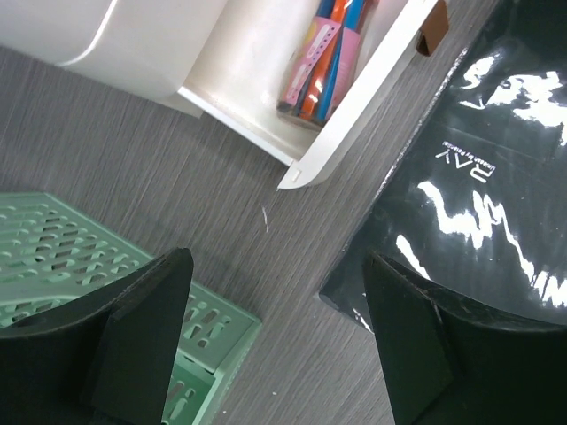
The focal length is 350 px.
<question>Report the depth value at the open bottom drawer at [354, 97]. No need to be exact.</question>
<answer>The open bottom drawer at [354, 97] lies at roughly 20 centimeters from the camera.</answer>
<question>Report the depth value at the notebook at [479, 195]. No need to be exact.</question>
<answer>The notebook at [479, 195] lies at roughly 26 centimeters from the camera.</answer>
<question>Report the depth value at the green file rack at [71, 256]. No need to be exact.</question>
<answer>The green file rack at [71, 256] lies at roughly 27 centimeters from the camera.</answer>
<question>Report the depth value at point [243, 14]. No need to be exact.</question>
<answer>Point [243, 14] lies at roughly 28 centimeters from the camera.</answer>
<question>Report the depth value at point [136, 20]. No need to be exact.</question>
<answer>Point [136, 20] lies at roughly 17 centimeters from the camera.</answer>
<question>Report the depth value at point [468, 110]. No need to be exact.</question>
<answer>Point [468, 110] lies at roughly 25 centimeters from the camera.</answer>
